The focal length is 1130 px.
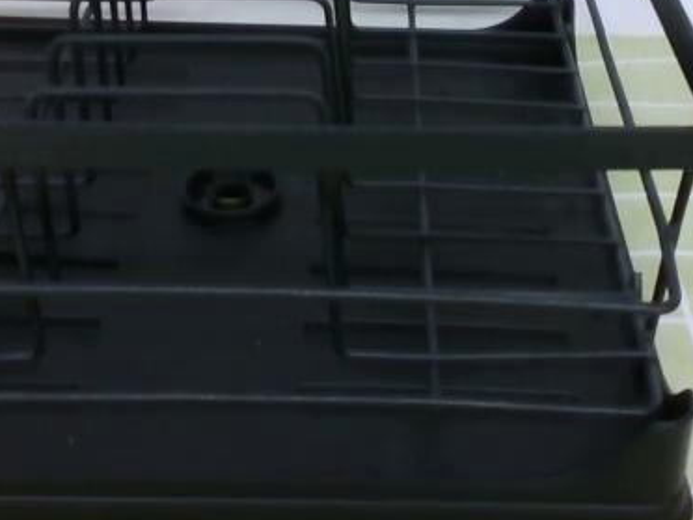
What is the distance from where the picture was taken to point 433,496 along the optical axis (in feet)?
1.07

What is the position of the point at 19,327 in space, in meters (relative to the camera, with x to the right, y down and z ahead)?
(-0.108, 0.022, 0.383)

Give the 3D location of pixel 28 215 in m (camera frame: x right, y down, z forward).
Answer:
(-0.120, -0.017, 0.436)

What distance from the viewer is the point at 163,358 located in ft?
1.22

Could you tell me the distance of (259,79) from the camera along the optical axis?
1.723ft

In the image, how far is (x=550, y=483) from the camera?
325 mm

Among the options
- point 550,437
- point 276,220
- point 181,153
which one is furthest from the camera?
point 276,220

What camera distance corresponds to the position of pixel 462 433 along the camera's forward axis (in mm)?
342

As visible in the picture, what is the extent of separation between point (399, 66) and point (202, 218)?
0.15 m

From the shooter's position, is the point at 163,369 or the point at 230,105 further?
the point at 230,105

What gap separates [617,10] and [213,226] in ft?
0.88

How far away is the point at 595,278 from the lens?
1.354 feet

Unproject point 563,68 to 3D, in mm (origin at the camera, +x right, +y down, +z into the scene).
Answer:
(101, -89, 517)

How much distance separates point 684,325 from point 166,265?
188mm

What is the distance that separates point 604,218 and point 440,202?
65 millimetres

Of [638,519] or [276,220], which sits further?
[276,220]

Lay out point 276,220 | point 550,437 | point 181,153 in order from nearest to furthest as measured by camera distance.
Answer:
point 181,153 → point 550,437 → point 276,220

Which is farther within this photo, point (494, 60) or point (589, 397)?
point (494, 60)

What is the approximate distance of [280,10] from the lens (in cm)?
57.1

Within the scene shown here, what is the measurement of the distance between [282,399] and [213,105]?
202 millimetres

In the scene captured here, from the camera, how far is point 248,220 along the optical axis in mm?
434

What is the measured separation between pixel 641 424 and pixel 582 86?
22.1 cm

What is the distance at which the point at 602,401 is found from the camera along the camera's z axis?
13.91 inches
